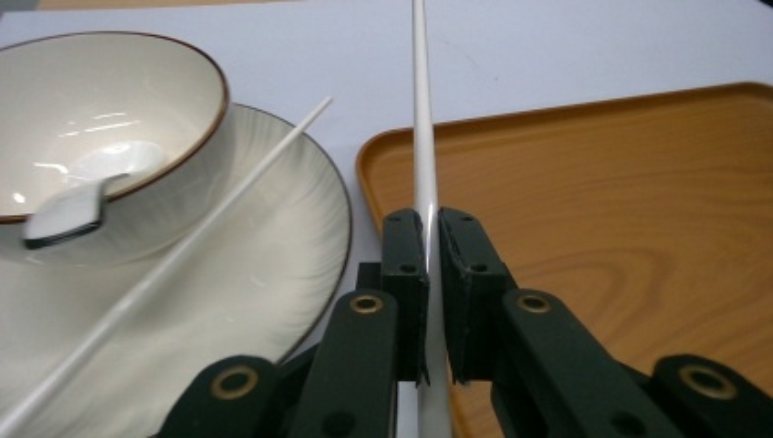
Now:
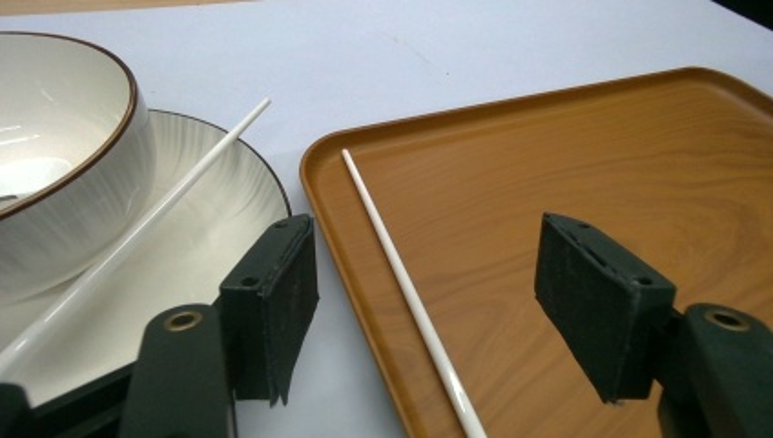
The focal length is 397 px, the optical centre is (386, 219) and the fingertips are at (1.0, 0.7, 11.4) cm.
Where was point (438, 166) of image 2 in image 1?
[484, 168]
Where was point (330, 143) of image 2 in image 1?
[384, 140]
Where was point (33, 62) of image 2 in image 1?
[140, 59]
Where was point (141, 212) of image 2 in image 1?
[223, 192]
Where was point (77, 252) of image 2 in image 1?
[175, 224]
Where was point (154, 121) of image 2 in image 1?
[234, 114]
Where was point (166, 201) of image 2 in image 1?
[244, 185]
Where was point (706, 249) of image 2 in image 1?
[747, 266]
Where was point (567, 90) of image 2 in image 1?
[615, 100]
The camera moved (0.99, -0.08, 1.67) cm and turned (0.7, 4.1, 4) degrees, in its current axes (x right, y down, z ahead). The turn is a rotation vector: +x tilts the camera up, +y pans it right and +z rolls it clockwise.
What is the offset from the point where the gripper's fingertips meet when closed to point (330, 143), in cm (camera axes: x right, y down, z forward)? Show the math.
Same point in image 1: (384, 140)
Lens distortion: small
With the camera's turn undone = (384, 140) rotated by (-0.7, -4.1, -4) degrees = (350, 146)
Shift in x = 350 - 330 = 20 px
Pixels from centre = 350 - 386 = -36 px
Depth = (focal length * move right - pixels from centre * move ahead) / shift = (397 * 0.99 - (-36) * 1.67) / 20 = (393.03 - (-60.12)) / 20 = 453.15 / 20 = 22.7 cm
Right of the camera = (x - centre x) * depth / focal length = (330 - 386) * 22.7 / 397 = -3.2 cm
Down from the camera = (y - centre y) * depth / focal length = (143 - 219) * 22.7 / 397 = -4.3 cm
From the fingertips = (right, down, depth) - fingertips = (-3.2, -4.3, 22.7) - (1.0, 0.7, 11.4) = (-4.2, -5.0, 11.3) cm
Between the fingers? no
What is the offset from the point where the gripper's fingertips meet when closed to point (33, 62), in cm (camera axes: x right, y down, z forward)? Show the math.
Same point in image 1: (140, 59)
Lens distortion: small
With the camera's turn undone = (140, 59) rotated by (-0.7, -4.1, -4) degrees = (89, 76)
Shift in x = 89 - 33 = 56 px
Pixels from centre = 89 - 386 = -297 px
Depth = (focal length * move right - pixels from centre * move ahead) / shift = (397 * 0.99 - (-297) * 1.67) / 56 = (393.03 - (-495.99)) / 56 = 889.02 / 56 = 15.9 cm
Right of the camera: about -14.3 cm
Down from the camera: about -6.3 cm
From the fingertips = (right, down, depth) - fingertips = (-14.3, -6.3, 15.9) - (1.0, 0.7, 11.4) = (-15.3, -7.0, 4.5) cm
Between the fingers? no
